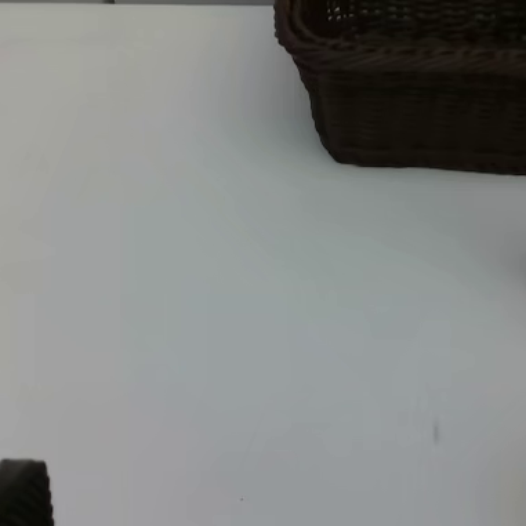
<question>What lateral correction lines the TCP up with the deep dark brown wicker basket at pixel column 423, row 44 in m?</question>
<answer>0.078 meters right</answer>
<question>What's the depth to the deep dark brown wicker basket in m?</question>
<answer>0.473 meters</answer>
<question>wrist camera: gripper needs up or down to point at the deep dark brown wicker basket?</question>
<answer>up</answer>
